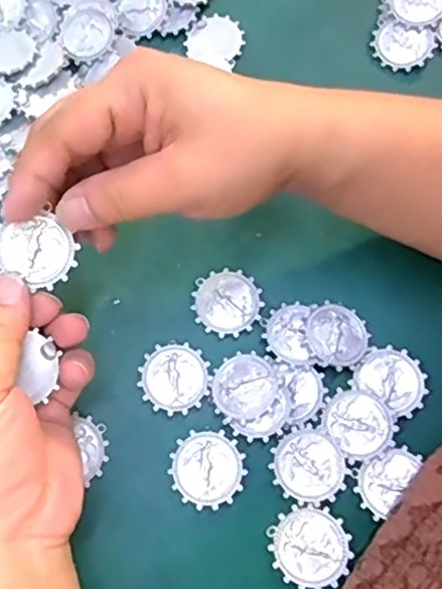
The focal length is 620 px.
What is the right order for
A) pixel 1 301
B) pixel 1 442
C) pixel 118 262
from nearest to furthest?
pixel 1 442 < pixel 1 301 < pixel 118 262

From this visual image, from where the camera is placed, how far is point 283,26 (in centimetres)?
36.1

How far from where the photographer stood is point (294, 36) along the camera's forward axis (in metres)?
0.361

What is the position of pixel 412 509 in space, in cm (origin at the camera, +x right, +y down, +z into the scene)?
(7.4, 8.4, 25.5)

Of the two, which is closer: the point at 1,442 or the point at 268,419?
the point at 1,442

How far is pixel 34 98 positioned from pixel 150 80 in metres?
0.137

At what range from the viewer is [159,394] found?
0.971ft

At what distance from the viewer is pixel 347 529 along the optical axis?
11.27 inches

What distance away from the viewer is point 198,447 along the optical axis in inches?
11.50

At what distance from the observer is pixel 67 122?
222 millimetres

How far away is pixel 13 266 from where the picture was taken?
246 millimetres

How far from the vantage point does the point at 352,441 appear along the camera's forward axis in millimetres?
296

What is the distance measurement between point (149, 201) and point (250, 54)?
0.166m

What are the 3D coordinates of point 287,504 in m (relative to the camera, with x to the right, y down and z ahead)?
(0.030, 0.095, 0.289)

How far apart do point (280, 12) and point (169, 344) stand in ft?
0.679

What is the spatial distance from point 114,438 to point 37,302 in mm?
82

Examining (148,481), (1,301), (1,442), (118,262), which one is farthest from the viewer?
(118,262)

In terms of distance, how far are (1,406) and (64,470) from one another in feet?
0.141

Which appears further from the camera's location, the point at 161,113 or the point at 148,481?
the point at 148,481

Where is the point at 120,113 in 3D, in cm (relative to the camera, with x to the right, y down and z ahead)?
(-3.7, -6.6, 22.4)

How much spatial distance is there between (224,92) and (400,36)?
176 mm

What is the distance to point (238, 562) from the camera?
28.2 cm

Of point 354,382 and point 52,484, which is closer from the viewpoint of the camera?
point 52,484
